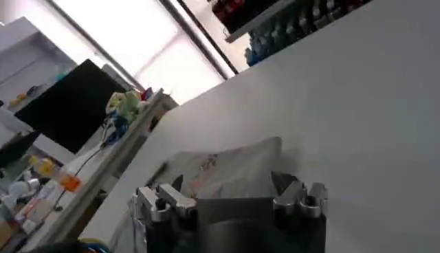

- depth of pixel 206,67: 2.4 metres.
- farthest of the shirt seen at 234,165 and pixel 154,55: Pixel 154,55.
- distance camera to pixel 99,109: 1.4 metres.
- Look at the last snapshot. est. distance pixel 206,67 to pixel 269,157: 2.2 metres.
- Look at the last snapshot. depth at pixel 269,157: 0.3 metres.
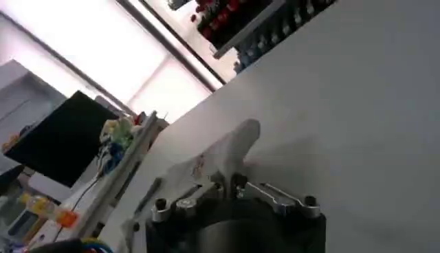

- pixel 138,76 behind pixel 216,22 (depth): 1.3 metres.
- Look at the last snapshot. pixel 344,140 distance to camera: 0.2 metres.
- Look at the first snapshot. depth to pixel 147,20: 2.2 metres.
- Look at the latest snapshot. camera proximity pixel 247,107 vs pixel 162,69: Pixel 247,107.
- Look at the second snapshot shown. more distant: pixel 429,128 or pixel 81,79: Pixel 81,79.
